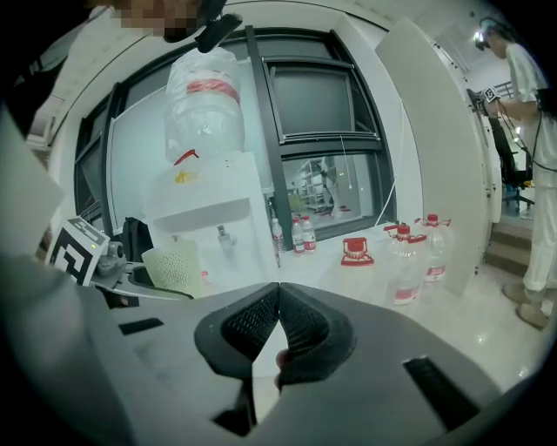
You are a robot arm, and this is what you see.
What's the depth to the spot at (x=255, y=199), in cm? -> The camera is 26.8cm from the spot at (x=255, y=199).
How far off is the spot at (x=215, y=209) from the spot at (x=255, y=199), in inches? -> I get 3.8in.
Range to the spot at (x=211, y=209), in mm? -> Depth: 276mm.
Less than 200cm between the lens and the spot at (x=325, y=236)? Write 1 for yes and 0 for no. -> 1
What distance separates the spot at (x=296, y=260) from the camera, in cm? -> Approximately 70.0cm.
